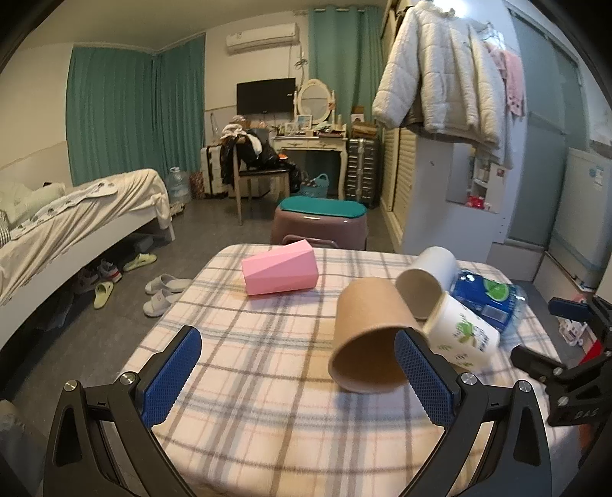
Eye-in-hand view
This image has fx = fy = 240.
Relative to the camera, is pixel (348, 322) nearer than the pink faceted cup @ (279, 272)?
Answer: Yes.
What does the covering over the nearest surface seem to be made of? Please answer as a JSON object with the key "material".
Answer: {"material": "fabric"}
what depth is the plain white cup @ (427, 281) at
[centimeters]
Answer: About 25.2 cm.
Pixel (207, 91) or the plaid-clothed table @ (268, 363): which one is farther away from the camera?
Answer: Pixel (207, 91).
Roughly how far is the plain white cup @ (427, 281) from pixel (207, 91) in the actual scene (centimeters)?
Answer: About 337.5 cm.
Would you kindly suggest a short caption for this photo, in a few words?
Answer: Gripper view of a lived-in bedroom
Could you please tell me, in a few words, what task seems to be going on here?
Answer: Handling or sorting tabletop objects
